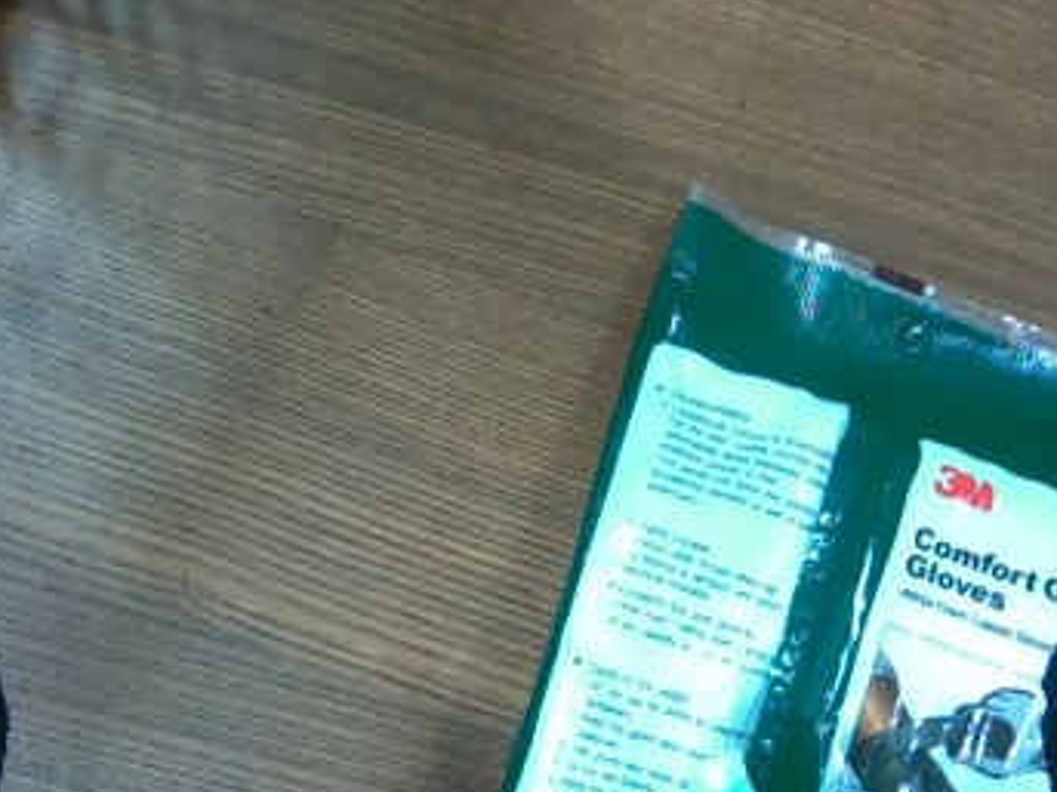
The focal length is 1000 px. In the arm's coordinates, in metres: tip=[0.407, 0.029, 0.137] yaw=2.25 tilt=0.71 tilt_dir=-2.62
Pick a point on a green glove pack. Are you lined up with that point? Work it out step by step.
Green glove pack: pixel (855, 534)
Spot straight below the gripper: (443, 624)
Error right in the picture: about 0.097 m
Error up in the picture: about 0.022 m
Picture right, in the arm's axes = (cos(yaw), sin(yaw)) = (cos(2.25), sin(2.25)) = (-0.628, 0.778)
Picture up, in the arm's axes = (-sin(yaw), cos(yaw)) = (-0.778, -0.628)
Move = error right * picture right + error up * picture up = 0.097 * (-0.628, 0.778) + 0.022 * (-0.778, -0.628) = (-0.078, 0.062) m
Target = tip + move = (0.407, 0.029) + (-0.078, 0.062) = (0.329, 0.091) m
Length of the move = sqrt((-0.078)^2 + 0.062^2) = 0.100 m
Lined up (within 0.02 m)? 0.100 >= 0.02, so no
